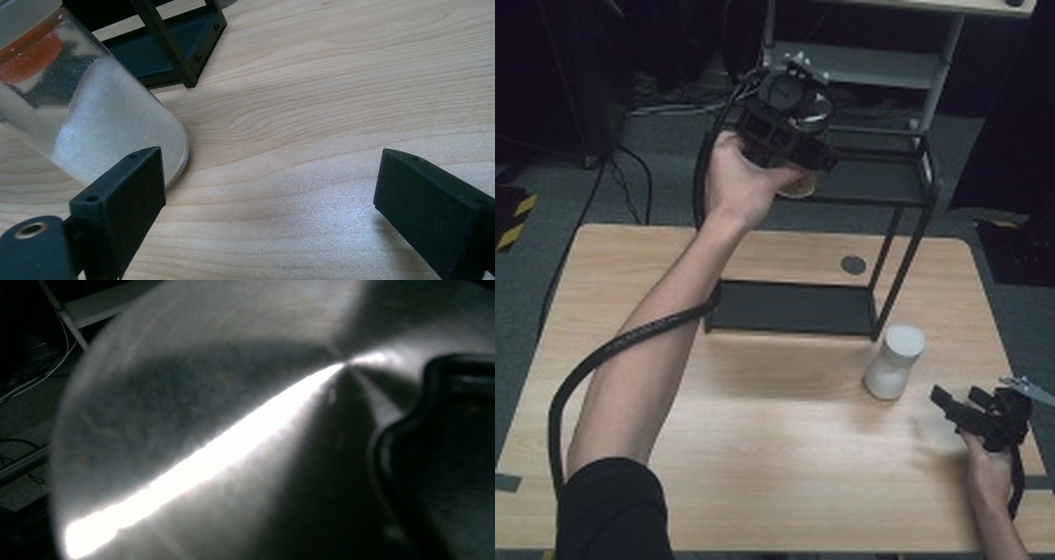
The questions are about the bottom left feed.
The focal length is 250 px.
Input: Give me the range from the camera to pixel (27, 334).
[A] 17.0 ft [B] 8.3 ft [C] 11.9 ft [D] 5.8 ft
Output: [D]
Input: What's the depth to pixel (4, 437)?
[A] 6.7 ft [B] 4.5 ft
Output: [B]
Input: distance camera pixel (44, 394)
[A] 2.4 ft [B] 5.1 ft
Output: [B]
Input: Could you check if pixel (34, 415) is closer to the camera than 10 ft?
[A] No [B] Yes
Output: [B]
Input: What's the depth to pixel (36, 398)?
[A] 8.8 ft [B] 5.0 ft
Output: [B]
